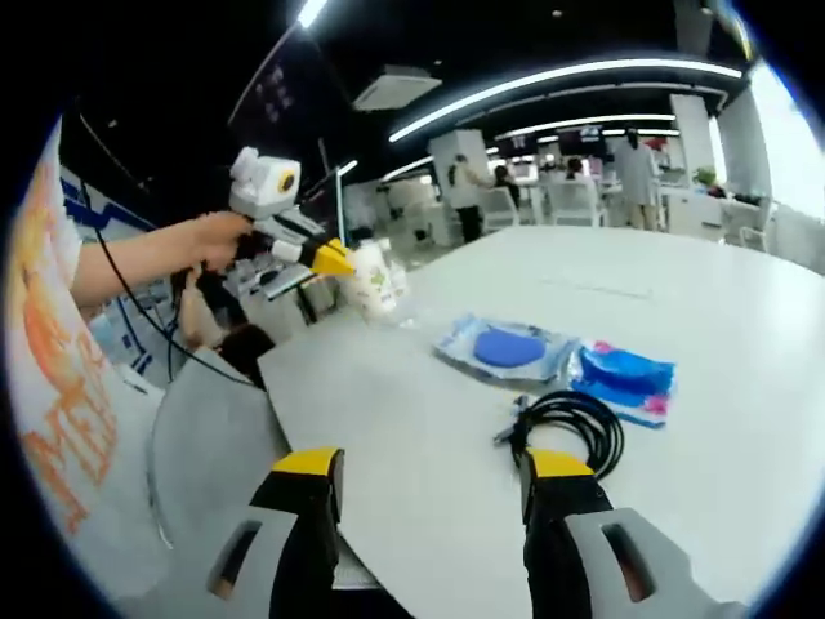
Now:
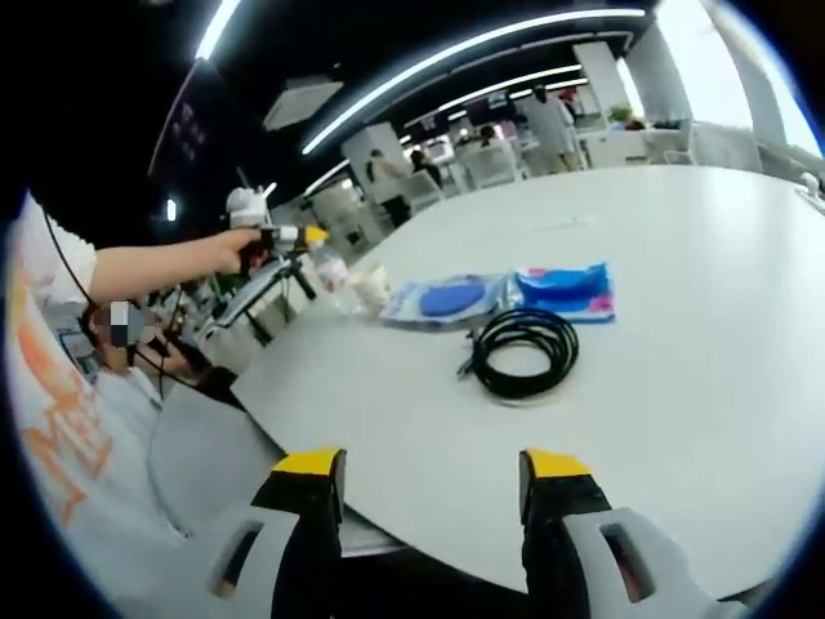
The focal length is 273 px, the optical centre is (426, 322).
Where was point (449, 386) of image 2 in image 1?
[482, 452]
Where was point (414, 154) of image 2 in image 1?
[498, 168]
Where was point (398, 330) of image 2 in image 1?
[446, 366]
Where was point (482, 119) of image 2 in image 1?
[572, 150]
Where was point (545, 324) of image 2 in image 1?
[596, 414]
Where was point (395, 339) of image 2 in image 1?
[439, 374]
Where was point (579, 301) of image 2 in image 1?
[634, 394]
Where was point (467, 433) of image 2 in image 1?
[483, 507]
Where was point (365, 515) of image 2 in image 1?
[357, 555]
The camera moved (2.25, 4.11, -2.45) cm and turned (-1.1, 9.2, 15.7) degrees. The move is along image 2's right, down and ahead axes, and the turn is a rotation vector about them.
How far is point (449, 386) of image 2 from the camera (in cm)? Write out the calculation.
Match in image 1: (482, 452)
Lens distortion: too large to triangulate
Depth by eye ≈ 28.8 cm
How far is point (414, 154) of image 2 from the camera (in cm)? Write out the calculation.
Match in image 1: (498, 168)
Lens distortion: too large to triangulate
Depth by eye ≈ 281.9 cm
